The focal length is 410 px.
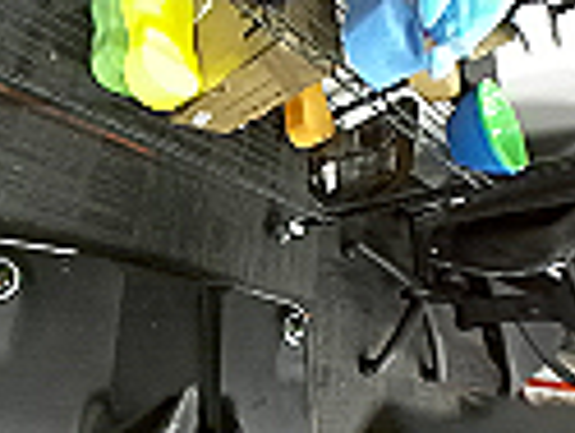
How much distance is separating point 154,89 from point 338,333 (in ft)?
3.29

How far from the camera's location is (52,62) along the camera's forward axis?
2.839ft

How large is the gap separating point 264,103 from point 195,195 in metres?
0.40

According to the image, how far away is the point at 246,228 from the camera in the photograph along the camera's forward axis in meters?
1.19

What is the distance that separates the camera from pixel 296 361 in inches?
32.37

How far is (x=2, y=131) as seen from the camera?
2.520 feet

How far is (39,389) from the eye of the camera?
0.48 meters

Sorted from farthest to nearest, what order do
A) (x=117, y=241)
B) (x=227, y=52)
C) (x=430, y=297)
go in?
1. (x=430, y=297)
2. (x=117, y=241)
3. (x=227, y=52)

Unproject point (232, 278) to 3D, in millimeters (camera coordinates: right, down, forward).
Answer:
(-152, 170, 1114)

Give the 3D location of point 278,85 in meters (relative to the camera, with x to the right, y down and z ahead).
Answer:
(-0.017, -0.222, 0.707)

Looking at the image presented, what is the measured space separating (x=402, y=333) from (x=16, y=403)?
120.1 cm

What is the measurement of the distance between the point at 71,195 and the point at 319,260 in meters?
0.82

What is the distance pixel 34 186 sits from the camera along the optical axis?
791 millimetres

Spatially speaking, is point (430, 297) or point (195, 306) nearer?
point (195, 306)

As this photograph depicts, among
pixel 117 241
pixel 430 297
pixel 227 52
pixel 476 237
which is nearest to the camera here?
pixel 227 52

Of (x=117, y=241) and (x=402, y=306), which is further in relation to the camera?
(x=402, y=306)

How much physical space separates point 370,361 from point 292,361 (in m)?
0.67

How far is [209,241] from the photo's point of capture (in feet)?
3.56

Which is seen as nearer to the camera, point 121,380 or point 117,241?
point 121,380

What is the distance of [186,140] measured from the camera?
1.10 metres

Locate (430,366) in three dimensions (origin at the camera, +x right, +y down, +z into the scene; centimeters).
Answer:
(58.8, 62.3, 175.6)

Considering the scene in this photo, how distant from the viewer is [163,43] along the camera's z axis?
65.8 cm

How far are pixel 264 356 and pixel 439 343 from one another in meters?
1.07
